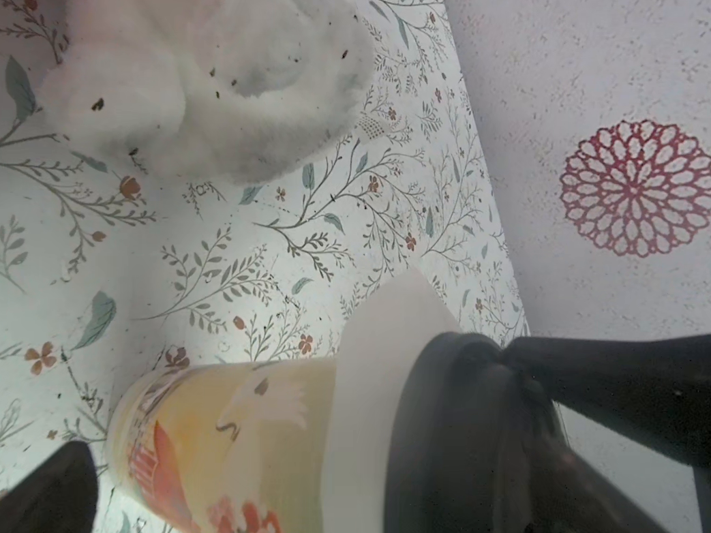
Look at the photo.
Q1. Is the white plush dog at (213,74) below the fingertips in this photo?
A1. no

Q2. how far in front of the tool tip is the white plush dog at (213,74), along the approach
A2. about 4.4 inches

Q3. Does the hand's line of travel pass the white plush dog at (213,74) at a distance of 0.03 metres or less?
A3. no

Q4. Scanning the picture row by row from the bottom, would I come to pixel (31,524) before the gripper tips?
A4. yes

